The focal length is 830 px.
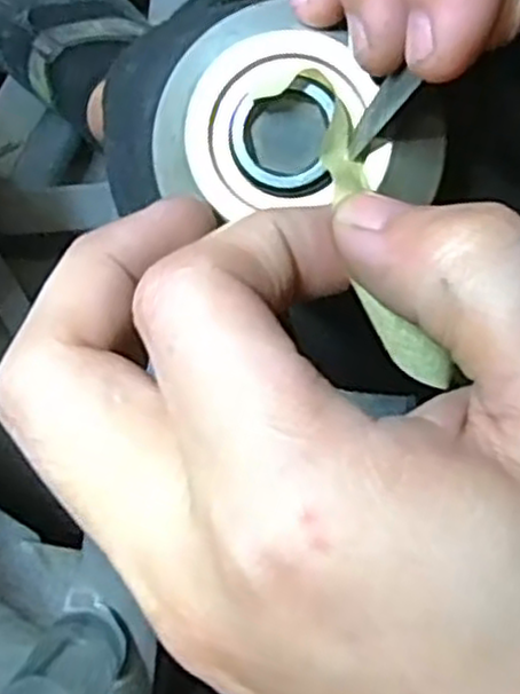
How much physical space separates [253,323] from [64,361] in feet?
0.109

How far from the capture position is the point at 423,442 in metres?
0.122

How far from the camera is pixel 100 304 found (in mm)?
148

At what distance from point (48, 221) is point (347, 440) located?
0.675m

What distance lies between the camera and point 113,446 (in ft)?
0.451

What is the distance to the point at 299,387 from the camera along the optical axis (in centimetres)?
12.2

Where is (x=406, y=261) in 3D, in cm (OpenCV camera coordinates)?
(2.4, -1.4, 13.6)

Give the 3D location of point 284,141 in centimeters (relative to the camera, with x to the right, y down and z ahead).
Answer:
(0.5, -4.3, 16.8)

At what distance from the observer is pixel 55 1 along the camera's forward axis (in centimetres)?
63.1

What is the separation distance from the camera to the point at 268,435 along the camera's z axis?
4.65 inches

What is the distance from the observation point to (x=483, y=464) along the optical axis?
122mm

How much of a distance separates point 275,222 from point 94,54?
0.491m

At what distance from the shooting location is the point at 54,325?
143 millimetres

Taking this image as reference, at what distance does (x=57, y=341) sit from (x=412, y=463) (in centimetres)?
6.1

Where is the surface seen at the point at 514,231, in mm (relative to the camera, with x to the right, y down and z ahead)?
(41, -19, 132)

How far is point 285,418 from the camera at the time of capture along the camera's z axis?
0.389 ft

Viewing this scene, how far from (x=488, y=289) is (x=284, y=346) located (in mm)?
33
